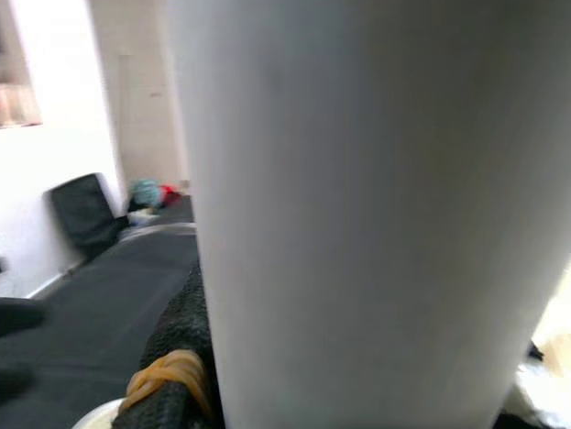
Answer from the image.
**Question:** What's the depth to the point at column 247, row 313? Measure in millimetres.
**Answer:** Close to 59 millimeters.

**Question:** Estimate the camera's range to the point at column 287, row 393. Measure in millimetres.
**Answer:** Depth: 61 millimeters.

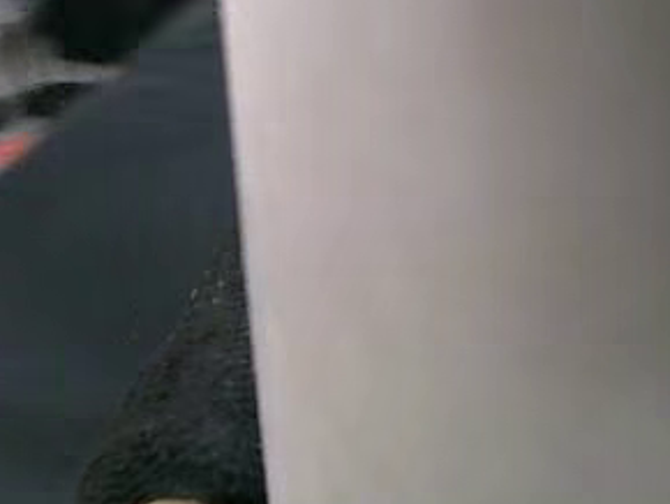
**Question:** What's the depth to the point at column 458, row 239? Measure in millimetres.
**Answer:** Close to 49 millimeters.

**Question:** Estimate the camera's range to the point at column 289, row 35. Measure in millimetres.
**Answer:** Depth: 51 millimeters.

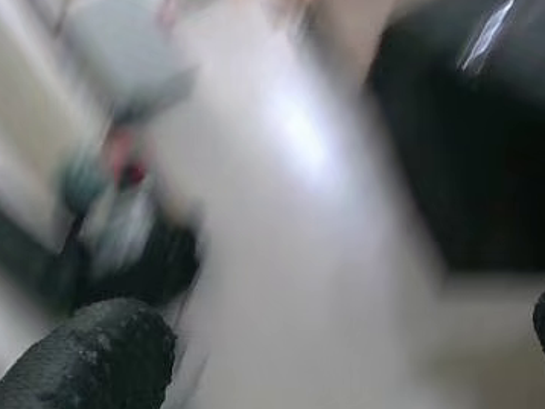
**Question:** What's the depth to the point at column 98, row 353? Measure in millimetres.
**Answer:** Close to 79 millimeters.

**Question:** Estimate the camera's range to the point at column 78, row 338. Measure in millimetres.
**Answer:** Depth: 80 millimeters.

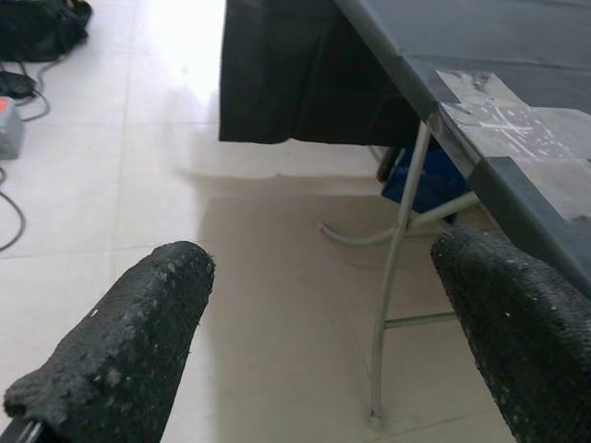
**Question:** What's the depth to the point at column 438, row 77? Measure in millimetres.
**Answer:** Close to 279 millimeters.

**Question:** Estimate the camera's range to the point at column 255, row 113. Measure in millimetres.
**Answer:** Depth: 904 millimeters.

